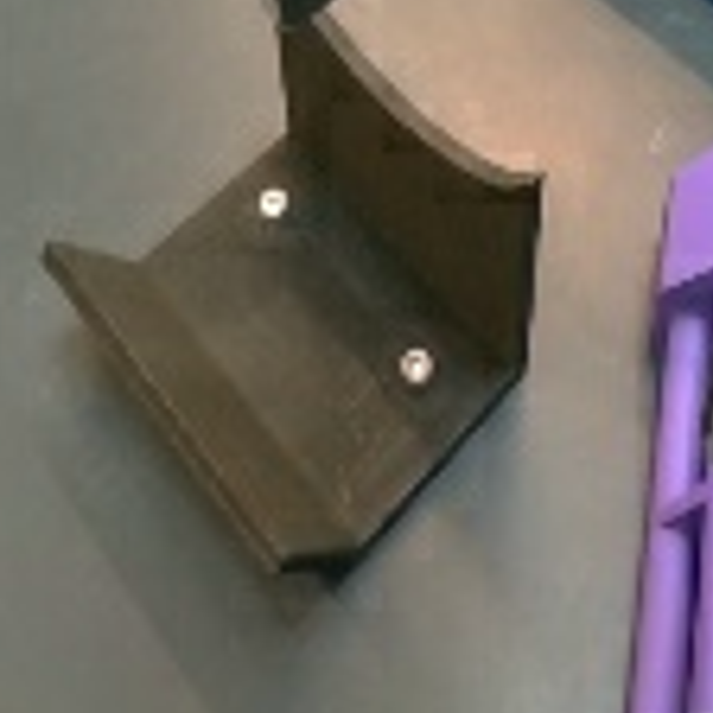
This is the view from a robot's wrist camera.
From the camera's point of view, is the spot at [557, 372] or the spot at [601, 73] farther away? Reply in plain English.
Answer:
The spot at [601, 73], it's more distant.
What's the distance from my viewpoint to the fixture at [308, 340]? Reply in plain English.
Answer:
About 0.343 m.
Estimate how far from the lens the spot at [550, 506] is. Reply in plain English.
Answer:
The spot at [550, 506] sits about 0.316 m away.
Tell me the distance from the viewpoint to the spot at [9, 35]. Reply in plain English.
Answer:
It's roughly 0.431 m from the lens.
